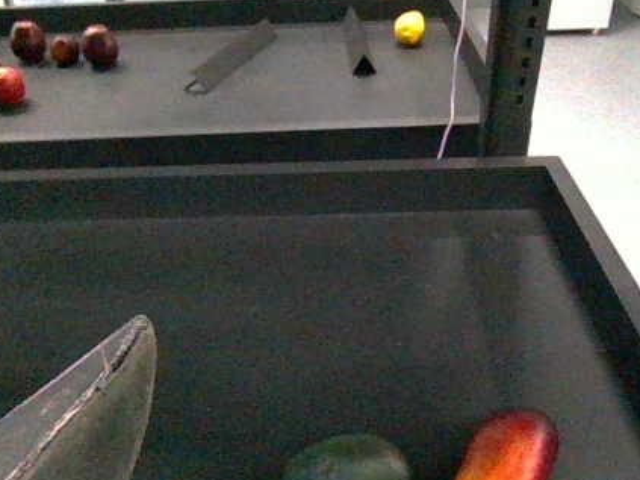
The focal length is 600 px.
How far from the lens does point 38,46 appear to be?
1.36m

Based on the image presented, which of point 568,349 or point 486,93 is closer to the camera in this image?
point 568,349

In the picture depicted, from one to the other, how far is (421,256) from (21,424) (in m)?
0.70

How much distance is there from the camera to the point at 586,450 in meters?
0.51

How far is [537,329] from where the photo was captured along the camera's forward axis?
0.65 m

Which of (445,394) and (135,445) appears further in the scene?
(445,394)

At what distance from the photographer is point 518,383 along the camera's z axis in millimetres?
584

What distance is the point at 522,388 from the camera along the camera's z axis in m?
0.58

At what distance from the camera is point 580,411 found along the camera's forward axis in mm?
548

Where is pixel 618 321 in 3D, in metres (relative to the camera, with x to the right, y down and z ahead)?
(0.299, 0.082, 0.592)

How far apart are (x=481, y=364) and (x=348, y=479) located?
0.21 m

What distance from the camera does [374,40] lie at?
4.512 feet

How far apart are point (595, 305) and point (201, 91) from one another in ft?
2.73

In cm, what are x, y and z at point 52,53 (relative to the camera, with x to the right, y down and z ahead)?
(-58.8, -41.0, 133.0)

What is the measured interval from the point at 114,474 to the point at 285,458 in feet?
1.52

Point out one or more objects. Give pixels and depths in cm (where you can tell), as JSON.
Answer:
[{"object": "lemon", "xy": [409, 28], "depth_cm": 131.0}, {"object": "pale cable", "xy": [454, 71]}]

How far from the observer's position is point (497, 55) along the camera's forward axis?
0.74m
